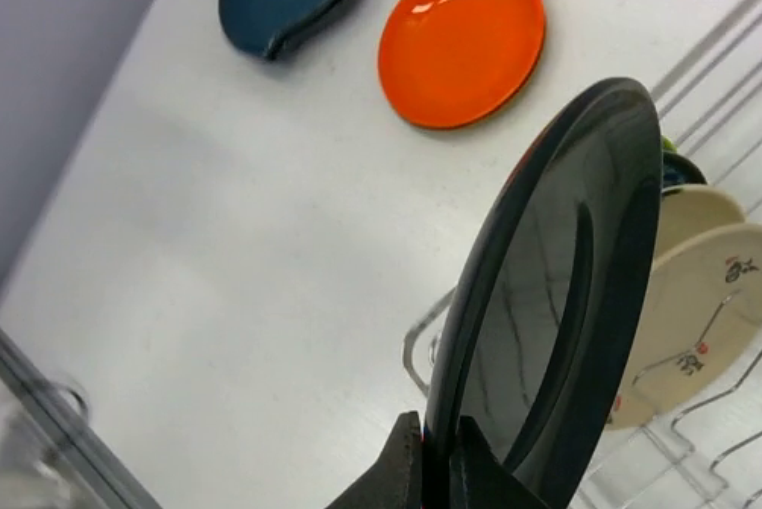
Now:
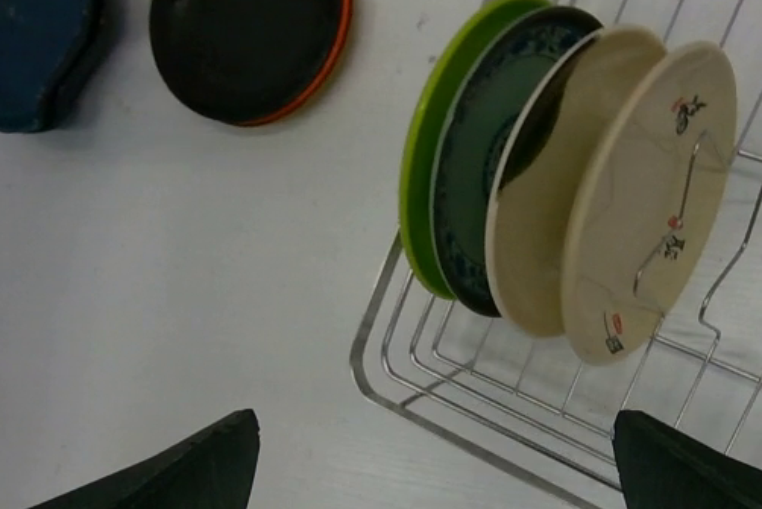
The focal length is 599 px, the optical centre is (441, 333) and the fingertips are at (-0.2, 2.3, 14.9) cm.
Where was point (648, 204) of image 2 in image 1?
[683, 321]
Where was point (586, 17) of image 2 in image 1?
[693, 169]
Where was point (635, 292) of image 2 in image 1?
[634, 384]
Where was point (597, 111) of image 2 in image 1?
[665, 233]
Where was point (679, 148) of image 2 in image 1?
[723, 291]
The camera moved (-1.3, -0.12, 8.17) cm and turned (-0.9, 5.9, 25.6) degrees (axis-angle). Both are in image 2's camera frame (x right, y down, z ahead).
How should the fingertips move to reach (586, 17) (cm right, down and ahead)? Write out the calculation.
In image 1: (693, 169)
Lens distortion: small
Corrected for the turn = (693, 169) rotated by (0.9, -5.9, -25.6) degrees = (533, 87)
Parallax in y = 87 - 17 = 70 px
Pixels from centre = 87 - 333 = -246 px
Depth = (focal length * move down - pixels from centre * move ahead) / parallax = (599 * (-0.12) - (-246) * 8.17) / 70 = (-71.88 - (-2009.82)) / 70 = 1937.94 / 70 = 27.7 cm
Right of the camera: about 6.8 cm
Down from the camera: about -14.8 cm
Offset = (right, down, depth) - fingertips = (6.8, -14.8, 27.7) - (-0.2, 2.3, 14.9) = (7.0, -17.1, 12.8) cm
Would the fingertips close on that exact spot? no
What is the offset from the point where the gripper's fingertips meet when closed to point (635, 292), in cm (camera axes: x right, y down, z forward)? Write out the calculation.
In image 1: (634, 384)
Lens distortion: small
Corrected for the turn = (634, 384) rotated by (0.9, -5.9, -25.6) degrees = (571, 301)
Parallax in x = 571 - 635 = -64 px
Pixels from centre = 571 - 441 = 130 px
Depth = (focal length * move right - pixels from centre * move ahead) / parallax = (599 * (-1.3) - 130 * 8.17) / (-64) = (-778.7 - 1062.1) / (-64) = -1840.8 / (-64) = 28.8 cm
Right of the camera = (x - centre x) * depth / focal length = (635 - 441) * 28.8 / 599 = 9.3 cm
Down from the camera = (y - centre y) * depth / focal length = (292 - 333) * 28.8 / 599 = -2.0 cm
Offset = (right, down, depth) - fingertips = (9.3, -2.0, 28.8) - (-0.2, 2.3, 14.9) = (9.5, -4.3, 13.9) cm
Would the fingertips close on that exact spot? no
